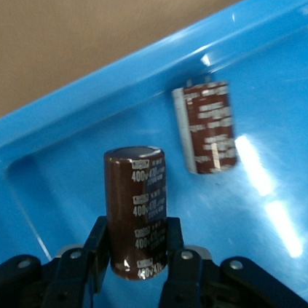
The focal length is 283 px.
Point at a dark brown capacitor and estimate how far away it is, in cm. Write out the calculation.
Location: (137, 192)
Edge pixels: (106, 214), (165, 212)
Size in pixels = sqrt((165 - 106)^2 + (214 - 212)^2) = 59 px
True size: about 2.8 cm
Distance from the camera = focal length * true size / size in pixels = 283 * 2.8 / 59 = 13.4 cm
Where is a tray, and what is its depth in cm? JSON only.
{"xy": [89, 79], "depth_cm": 13.8}
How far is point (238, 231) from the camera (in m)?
0.181
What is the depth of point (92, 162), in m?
0.177
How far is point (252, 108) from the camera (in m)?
0.167
